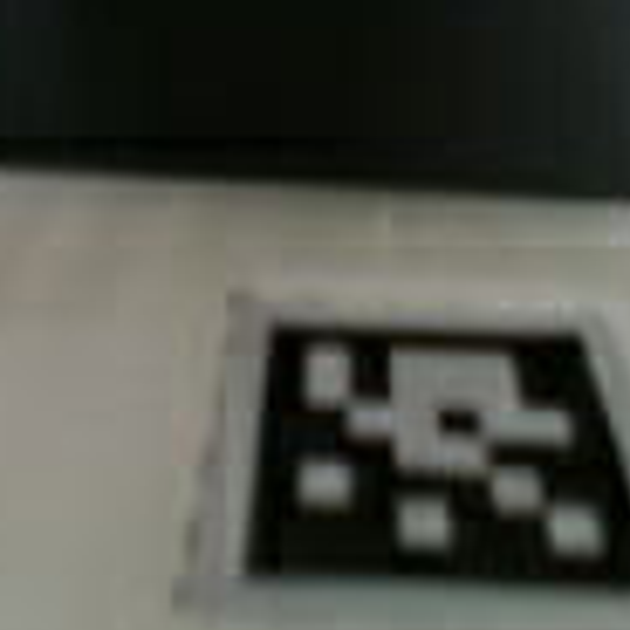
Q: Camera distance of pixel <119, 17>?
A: About 82 mm
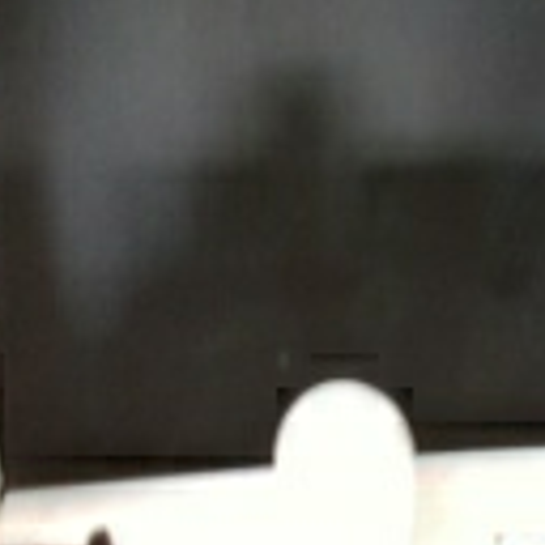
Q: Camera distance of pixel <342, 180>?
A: About 108 mm
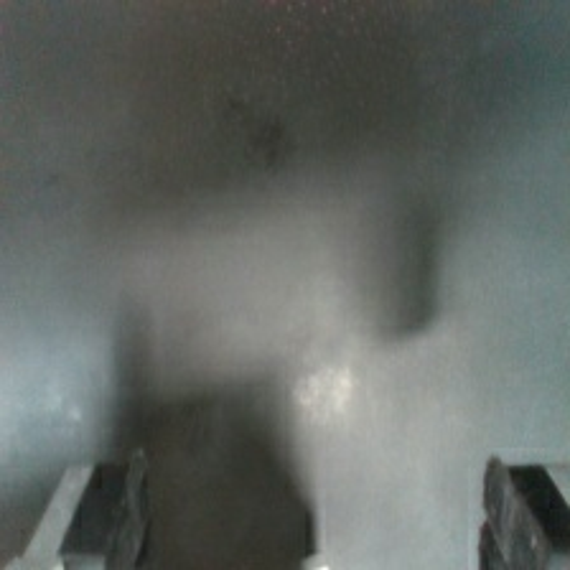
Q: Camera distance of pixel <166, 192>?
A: About 84 mm
